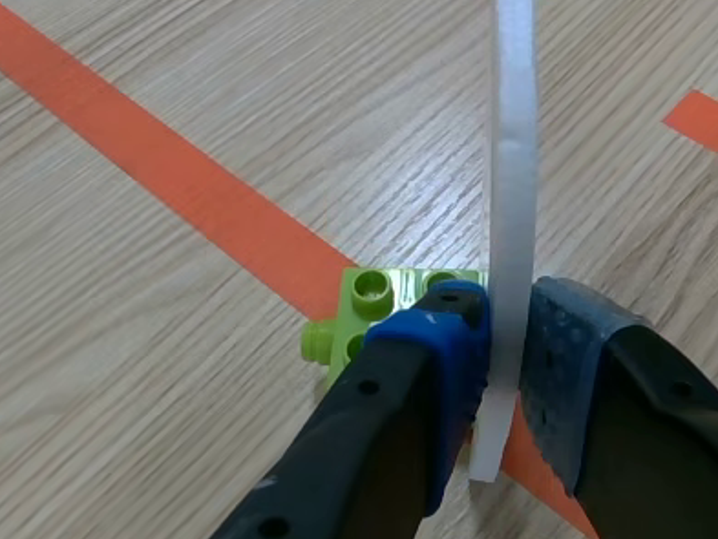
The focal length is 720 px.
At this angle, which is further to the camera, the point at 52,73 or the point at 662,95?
the point at 52,73

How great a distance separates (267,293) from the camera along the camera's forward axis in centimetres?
19.0

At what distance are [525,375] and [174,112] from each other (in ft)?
0.466

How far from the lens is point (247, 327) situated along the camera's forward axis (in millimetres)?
185

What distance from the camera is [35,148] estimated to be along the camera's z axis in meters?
0.230

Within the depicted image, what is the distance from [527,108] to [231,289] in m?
0.096

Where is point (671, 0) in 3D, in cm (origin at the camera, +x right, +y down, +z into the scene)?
(10.6, -9.2, 23.5)

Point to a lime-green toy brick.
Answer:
(371, 309)

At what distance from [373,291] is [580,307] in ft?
0.255

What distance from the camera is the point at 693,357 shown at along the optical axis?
16.3 cm

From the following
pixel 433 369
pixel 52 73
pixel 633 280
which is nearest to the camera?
pixel 433 369

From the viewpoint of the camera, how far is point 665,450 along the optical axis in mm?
100

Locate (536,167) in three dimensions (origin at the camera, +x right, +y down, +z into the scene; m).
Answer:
(0.032, -0.018, 0.127)

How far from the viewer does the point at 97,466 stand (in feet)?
0.557

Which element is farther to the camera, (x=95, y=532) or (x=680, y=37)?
(x=680, y=37)

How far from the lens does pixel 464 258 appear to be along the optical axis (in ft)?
0.615

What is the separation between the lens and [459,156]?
0.207 metres

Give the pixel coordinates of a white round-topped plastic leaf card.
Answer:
(512, 159)

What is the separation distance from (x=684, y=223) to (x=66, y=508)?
0.166 m
